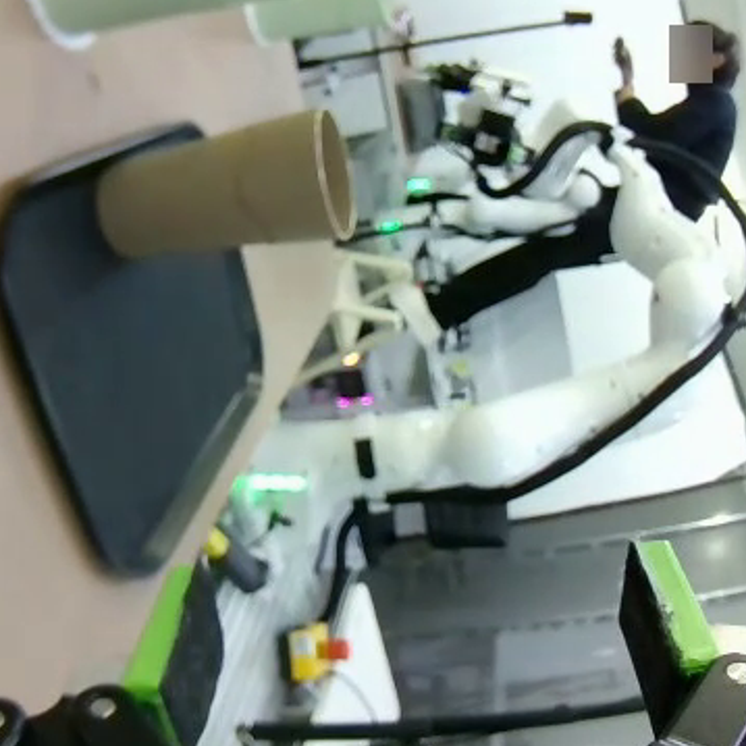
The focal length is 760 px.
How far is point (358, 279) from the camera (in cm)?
227.1
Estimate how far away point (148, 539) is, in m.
0.48
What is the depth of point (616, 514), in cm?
374.7
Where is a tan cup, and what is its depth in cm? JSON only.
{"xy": [223, 183], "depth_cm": 45.5}
